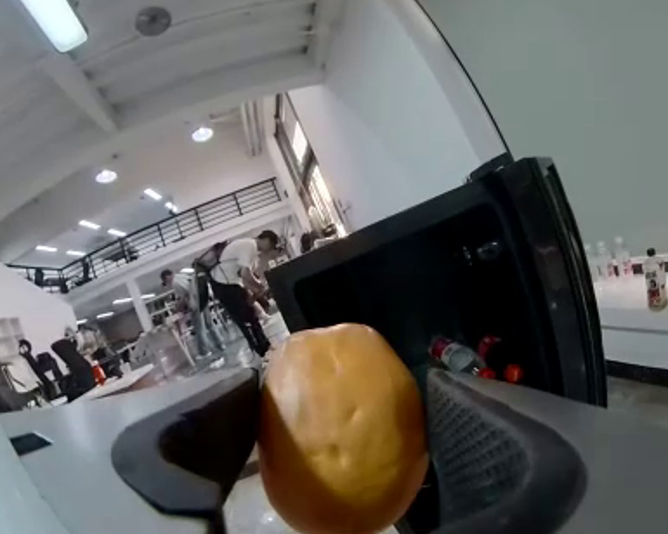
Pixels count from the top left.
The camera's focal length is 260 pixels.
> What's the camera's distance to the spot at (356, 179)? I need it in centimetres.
I'd say 272 cm.
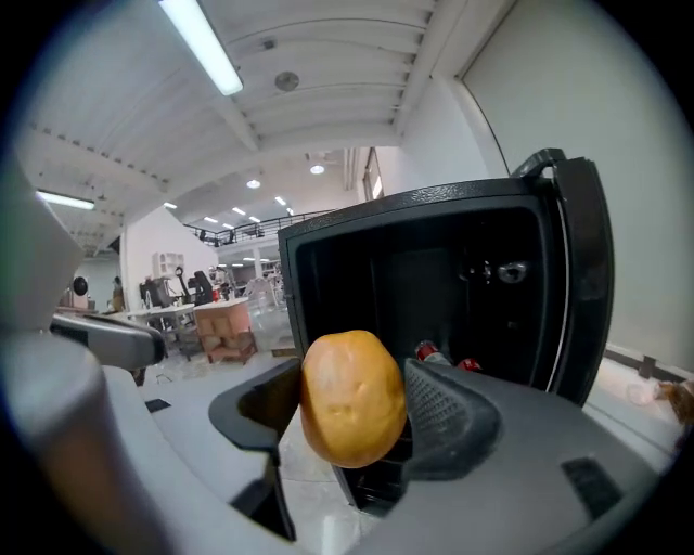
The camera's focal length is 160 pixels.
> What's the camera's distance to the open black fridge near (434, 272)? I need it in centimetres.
I'd say 43 cm.
